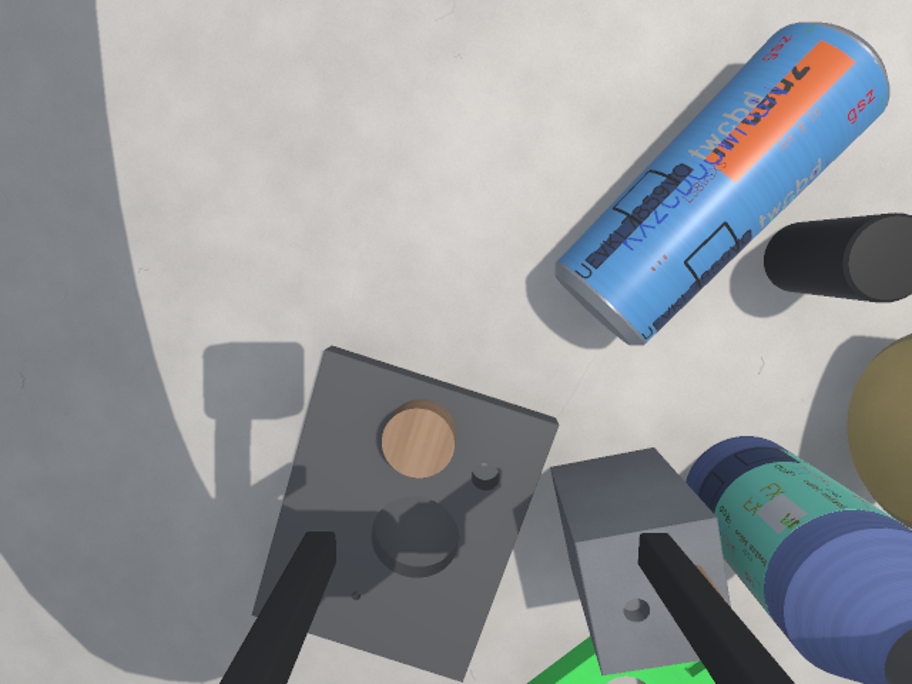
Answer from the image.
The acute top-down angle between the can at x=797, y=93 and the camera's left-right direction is 47°.
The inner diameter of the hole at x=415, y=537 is 0.047 metres.
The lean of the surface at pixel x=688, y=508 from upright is 0°.
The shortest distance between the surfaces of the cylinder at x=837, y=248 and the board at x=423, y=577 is 0.123 metres.
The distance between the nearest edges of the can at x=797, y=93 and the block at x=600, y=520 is 0.062 metres.
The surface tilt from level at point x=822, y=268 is 90°.
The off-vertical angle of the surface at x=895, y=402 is 0°.
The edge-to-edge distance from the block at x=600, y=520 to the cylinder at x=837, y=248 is 0.098 metres.
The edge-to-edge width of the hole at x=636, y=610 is 0.010 metres.
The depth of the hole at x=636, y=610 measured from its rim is 0.007 metres.
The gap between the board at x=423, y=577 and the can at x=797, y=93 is 0.052 metres.
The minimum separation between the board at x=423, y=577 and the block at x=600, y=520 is 0.006 metres.
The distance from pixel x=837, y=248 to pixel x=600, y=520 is 0.140 metres.
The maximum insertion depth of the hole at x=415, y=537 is 0.010 metres.
